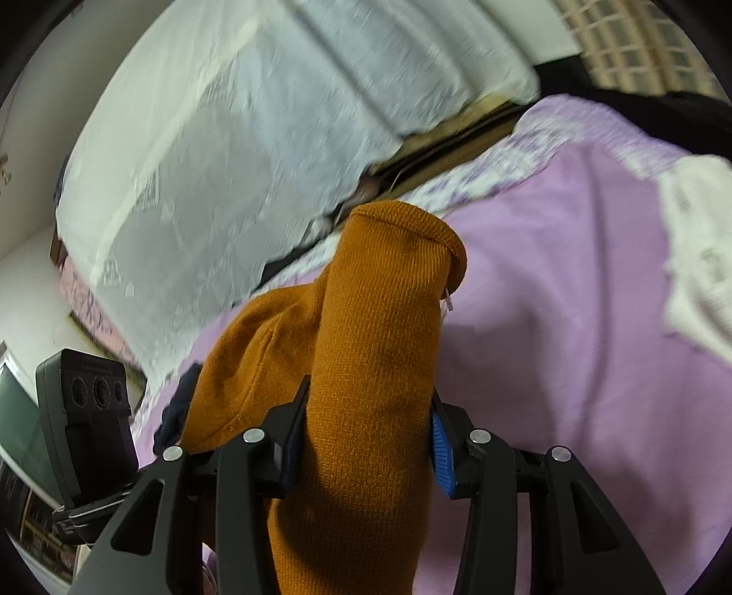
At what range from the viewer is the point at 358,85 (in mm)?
521

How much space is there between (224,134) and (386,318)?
33.50 inches

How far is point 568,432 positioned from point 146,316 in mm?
1389

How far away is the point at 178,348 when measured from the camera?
1.009 meters

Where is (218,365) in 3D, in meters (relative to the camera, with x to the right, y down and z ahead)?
(-0.097, 0.034, 0.161)

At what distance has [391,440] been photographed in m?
0.090

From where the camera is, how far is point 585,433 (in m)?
0.119

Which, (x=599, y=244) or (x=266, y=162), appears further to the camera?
(x=266, y=162)

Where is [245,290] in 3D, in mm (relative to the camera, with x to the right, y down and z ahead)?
(-441, -76, 932)

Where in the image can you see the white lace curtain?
[219,137]

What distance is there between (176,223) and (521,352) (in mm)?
1040

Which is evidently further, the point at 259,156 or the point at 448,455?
the point at 259,156

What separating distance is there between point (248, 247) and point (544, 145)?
856mm

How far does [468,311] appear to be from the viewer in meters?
0.261

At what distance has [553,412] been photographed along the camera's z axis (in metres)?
0.142

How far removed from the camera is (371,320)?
0.111 meters

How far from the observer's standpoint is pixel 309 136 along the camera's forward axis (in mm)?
615

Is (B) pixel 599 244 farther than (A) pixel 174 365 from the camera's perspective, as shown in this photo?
No
